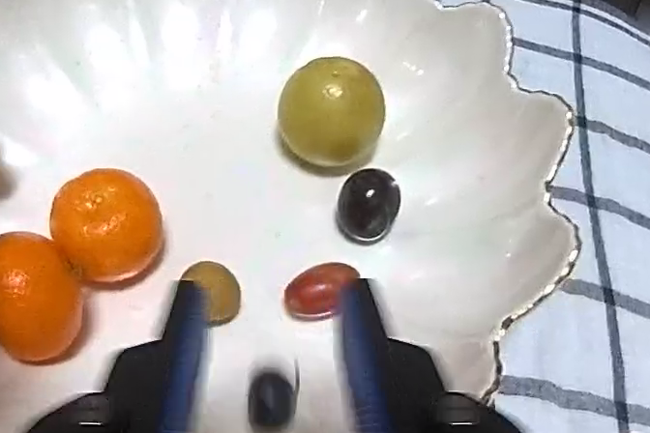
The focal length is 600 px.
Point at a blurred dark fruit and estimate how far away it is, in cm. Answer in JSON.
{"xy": [271, 400], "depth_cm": 18.7}
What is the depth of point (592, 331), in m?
0.213
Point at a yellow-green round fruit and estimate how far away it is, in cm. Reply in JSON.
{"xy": [331, 110], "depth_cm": 24.3}
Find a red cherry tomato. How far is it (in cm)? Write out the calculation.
Location: (320, 288)
Edges: (299, 319), (333, 263)
Size in the image = √((333 - 299)² + (319 - 263)²) = 66 px
Physical size ≈ 2.4 cm
Depth = focal length × physical size / size in the image = 600 × 2.4 / 66 = 21.8 cm
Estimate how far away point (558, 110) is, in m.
0.207
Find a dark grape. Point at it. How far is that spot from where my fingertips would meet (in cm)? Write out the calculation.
Where the fingertips would meet: pixel (277, 301), depth ≈ 12.9 cm
Dark grape: pixel (368, 204), depth ≈ 23.1 cm
Forward = object depth - fingertip depth = 23.1 - 12.9 = 10.2 cm
Right of the fingertips ≈ 3.6 cm
Down from the fingertips ≈ -1.0 cm
Straight-line distance = √(forward² + right² + down²) = √(10.2² + 3.6² + (-1.0)²) = 10.9 cm
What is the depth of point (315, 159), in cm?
25.6
